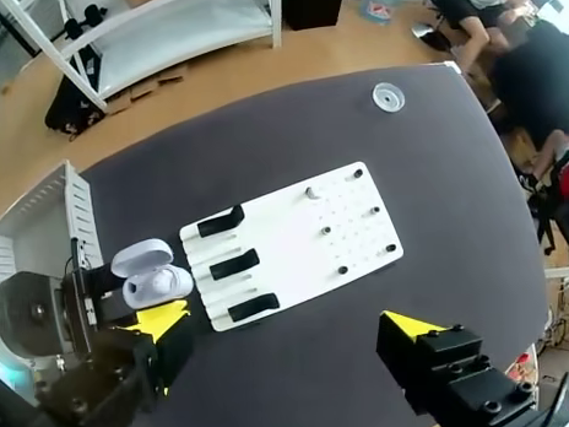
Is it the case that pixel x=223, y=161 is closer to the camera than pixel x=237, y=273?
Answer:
Nope.
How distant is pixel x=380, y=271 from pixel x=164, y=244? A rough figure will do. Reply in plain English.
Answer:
Measured point to point, pixel x=164, y=244 and pixel x=380, y=271 are 12 in apart.
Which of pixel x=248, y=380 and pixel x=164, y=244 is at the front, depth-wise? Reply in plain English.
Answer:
Between pixel x=248, y=380 and pixel x=164, y=244, the one more in the foreground is pixel x=164, y=244.
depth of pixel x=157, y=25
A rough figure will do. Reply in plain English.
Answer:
Pixel x=157, y=25 is at a depth of 49 in.
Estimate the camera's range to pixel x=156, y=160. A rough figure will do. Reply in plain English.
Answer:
The distance from the camera to pixel x=156, y=160 comes out to 15 in.
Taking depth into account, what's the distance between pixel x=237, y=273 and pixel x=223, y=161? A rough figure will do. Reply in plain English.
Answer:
A straight line from pixel x=237, y=273 to pixel x=223, y=161 would be 7 in long.
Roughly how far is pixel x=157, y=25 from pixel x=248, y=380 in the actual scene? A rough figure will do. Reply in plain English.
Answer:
Pixel x=157, y=25 and pixel x=248, y=380 are 76 in apart.
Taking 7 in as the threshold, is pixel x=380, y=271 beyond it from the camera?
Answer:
Yep.
